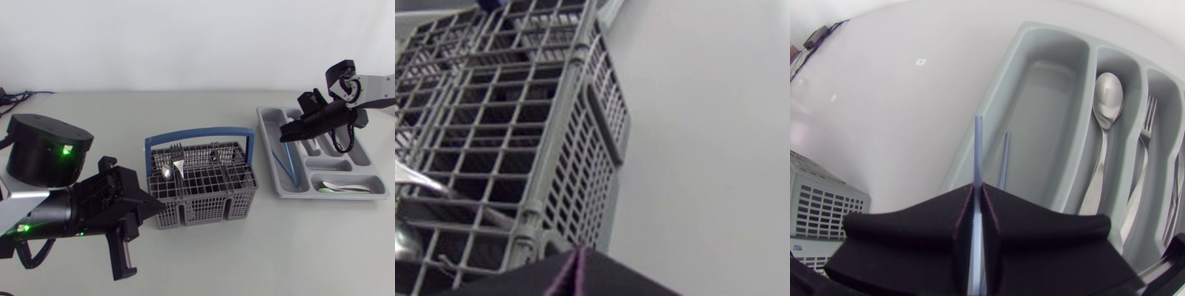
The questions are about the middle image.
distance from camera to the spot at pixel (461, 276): 0.169 metres
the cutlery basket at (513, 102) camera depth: 0.218 metres
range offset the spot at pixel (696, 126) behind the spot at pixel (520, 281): 0.246 metres
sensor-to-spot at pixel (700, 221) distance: 0.276 metres
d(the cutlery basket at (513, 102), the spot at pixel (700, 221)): 0.146 metres
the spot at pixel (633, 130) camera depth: 0.337 metres
